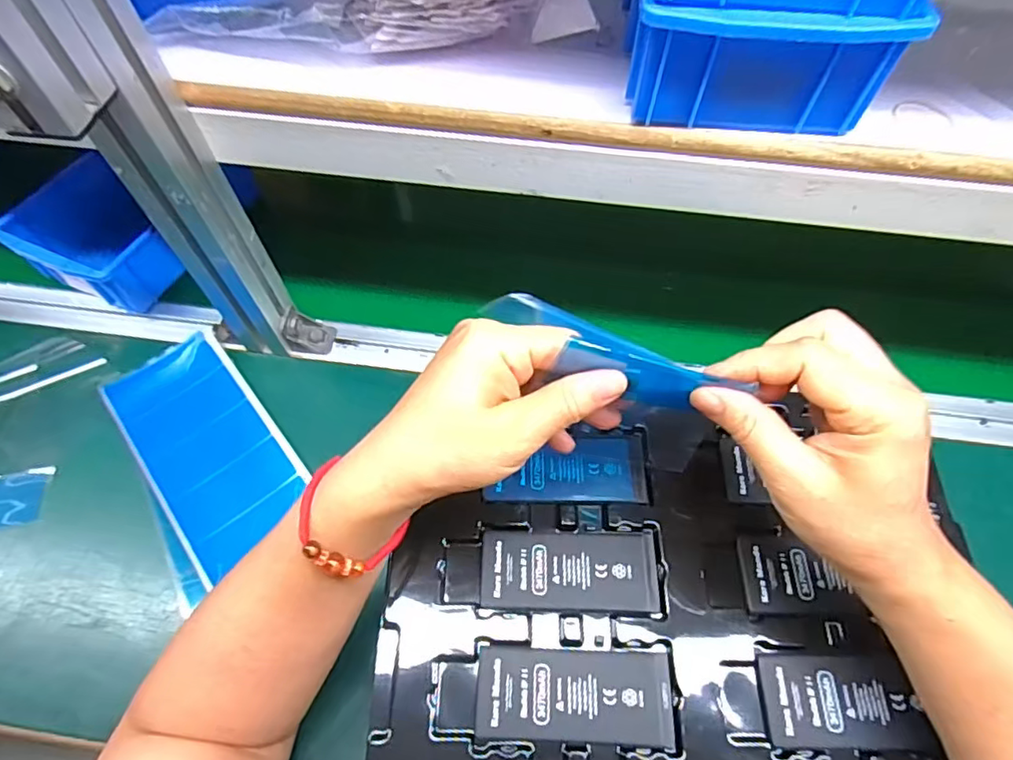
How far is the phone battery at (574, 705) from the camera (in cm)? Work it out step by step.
Opposite edges: (476, 691), (673, 701)
Actual span ≈ 10.3 cm
Apparent span = √((673 − 476)² + (701 − 691)²) = 197 px
Focal length ≈ 570 px
Depth = focal length × actual span / apparent span = 570 × 10.3 / 197 = 29.8 cm
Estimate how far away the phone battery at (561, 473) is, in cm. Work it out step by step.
Opposite edges: (484, 488), (647, 488)
Actual span ≈ 10.1 cm
Apparent span = 647 − 484 = 163 px
Depth = focal length × actual span / apparent span = 570 × 10.1 / 163 = 35.3 cm
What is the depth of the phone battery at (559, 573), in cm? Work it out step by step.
Opposite edges: (480, 575), (658, 578)
Actual span ≈ 10.2 cm
Apparent span = √((658 − 480)² + (578 − 575)²) = 178 px
Depth = focal length × actual span / apparent span = 570 × 10.2 / 178 = 32.7 cm
